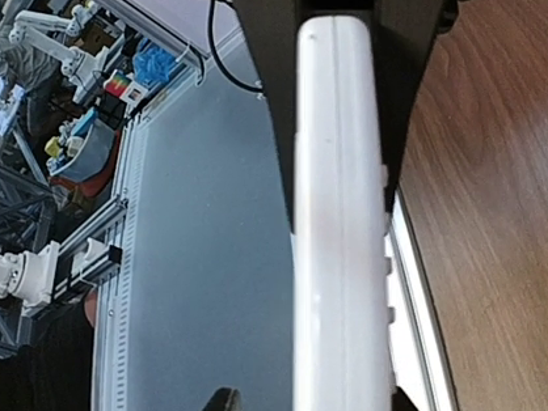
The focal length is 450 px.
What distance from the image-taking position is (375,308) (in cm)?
7.2

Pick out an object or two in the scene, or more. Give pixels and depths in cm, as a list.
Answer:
- remote (337, 253): 7.5 cm

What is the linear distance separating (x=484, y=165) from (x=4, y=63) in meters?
3.505

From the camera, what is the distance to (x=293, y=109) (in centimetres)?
10.2

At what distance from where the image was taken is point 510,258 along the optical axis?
30.1cm

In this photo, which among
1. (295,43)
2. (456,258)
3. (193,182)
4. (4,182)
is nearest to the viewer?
(295,43)

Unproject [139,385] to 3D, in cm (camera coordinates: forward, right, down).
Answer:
(56.9, -18.8, 25.2)

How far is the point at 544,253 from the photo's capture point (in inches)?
11.16

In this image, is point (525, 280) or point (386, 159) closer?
point (386, 159)

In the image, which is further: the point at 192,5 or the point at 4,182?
the point at 4,182

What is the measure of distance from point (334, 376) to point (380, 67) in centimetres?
6.8

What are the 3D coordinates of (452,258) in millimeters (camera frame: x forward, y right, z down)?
(337, 143, 44)

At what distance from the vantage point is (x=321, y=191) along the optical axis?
79mm

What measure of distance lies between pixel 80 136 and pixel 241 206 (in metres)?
1.470

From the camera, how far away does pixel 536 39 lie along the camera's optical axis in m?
0.341

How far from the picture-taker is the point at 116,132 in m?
1.876

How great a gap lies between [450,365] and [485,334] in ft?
0.119

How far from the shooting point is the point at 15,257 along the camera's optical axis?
2.905 ft
